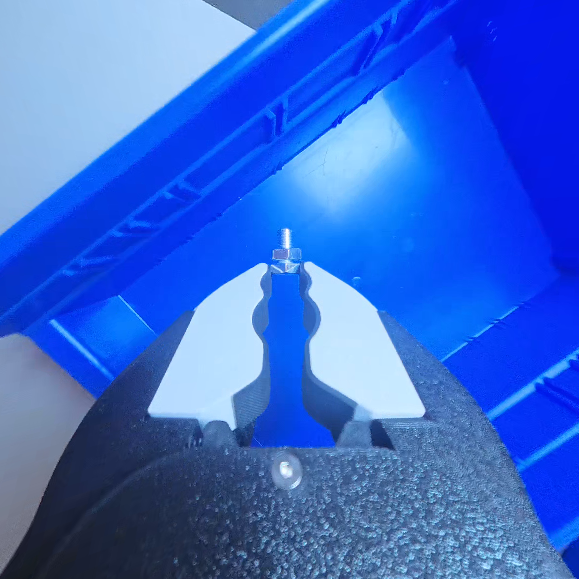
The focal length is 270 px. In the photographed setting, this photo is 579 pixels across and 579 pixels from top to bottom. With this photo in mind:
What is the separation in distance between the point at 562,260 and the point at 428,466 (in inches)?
8.96

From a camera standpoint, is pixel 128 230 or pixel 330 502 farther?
pixel 128 230

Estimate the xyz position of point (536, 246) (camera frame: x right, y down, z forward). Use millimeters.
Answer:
(178, -32, 195)

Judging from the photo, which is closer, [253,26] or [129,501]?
[129,501]

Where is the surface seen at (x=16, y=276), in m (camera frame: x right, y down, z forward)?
(-0.084, -0.004, 0.081)

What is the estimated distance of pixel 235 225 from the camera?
17.1 centimetres

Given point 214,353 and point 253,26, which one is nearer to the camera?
point 214,353

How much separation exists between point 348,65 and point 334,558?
144mm

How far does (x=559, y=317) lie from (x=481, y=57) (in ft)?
0.554

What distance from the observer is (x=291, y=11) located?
65 mm

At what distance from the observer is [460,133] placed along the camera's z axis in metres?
0.172

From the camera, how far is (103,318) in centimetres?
15.1

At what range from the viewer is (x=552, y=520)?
11.9cm

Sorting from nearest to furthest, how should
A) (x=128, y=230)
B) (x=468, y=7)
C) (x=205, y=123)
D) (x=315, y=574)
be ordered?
1. (x=315, y=574)
2. (x=205, y=123)
3. (x=128, y=230)
4. (x=468, y=7)

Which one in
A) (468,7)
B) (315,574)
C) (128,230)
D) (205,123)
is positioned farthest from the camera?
(468,7)

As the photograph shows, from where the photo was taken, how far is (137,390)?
2.68 inches

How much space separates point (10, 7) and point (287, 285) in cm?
21.2

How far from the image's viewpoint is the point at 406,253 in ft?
0.613

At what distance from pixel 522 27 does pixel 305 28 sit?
0.142 m

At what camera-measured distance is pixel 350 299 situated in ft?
0.332

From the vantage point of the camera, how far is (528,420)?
14.9cm

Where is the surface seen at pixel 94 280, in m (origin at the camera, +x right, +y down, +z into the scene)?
(-0.091, -0.005, 0.122)

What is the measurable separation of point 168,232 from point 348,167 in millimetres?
117
